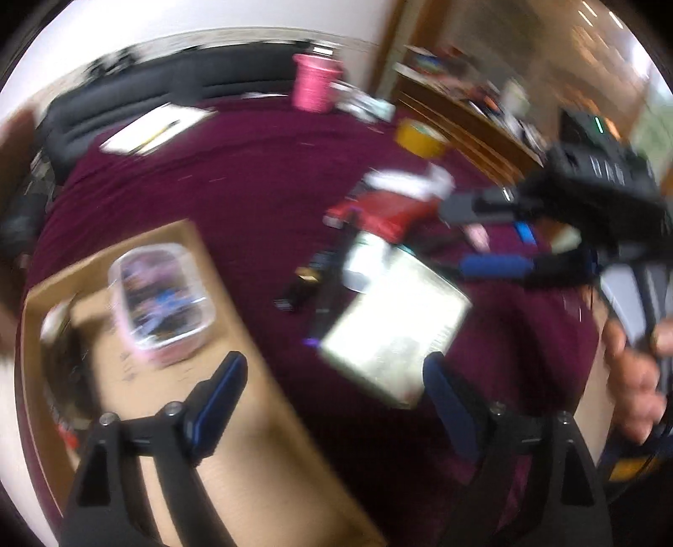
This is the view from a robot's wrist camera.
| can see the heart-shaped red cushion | NO |
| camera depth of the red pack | 26.8 centimetres |
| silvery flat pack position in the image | [396, 324] |
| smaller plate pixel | not in view |
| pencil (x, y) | [156, 135] |
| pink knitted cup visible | YES |
